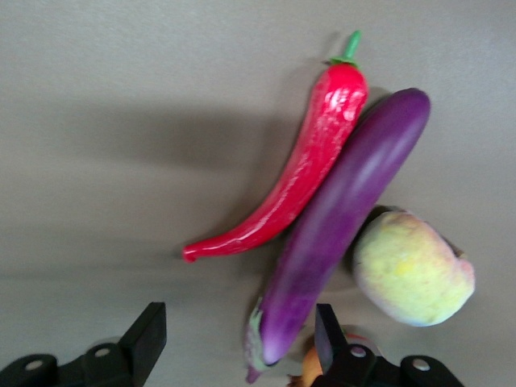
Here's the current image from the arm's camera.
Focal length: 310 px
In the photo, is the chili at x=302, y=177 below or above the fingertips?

above

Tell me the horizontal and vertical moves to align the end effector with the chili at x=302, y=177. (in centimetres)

right 3.5 cm, then up 7.2 cm

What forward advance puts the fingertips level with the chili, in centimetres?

2.8 cm

